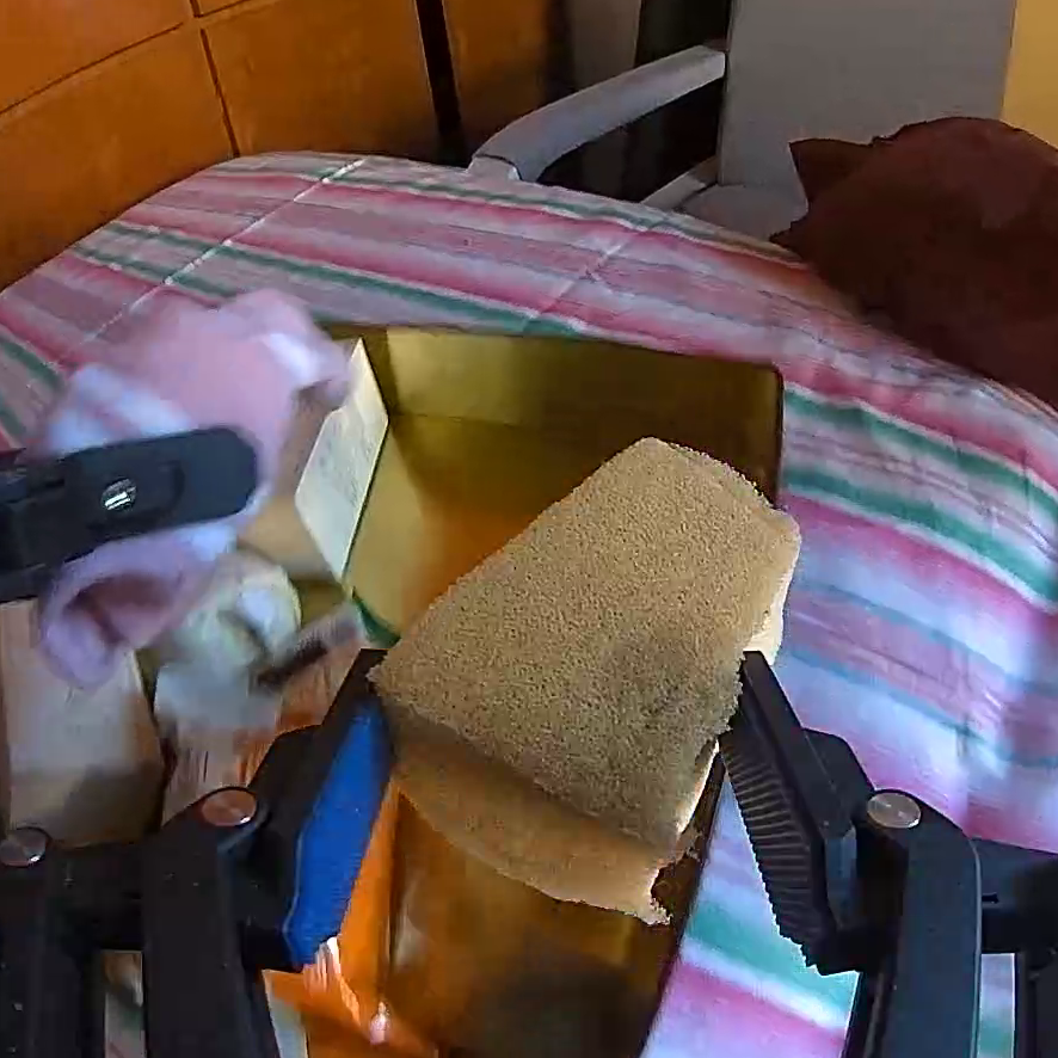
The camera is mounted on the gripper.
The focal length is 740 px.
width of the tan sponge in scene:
1.9 inches
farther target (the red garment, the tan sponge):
the red garment
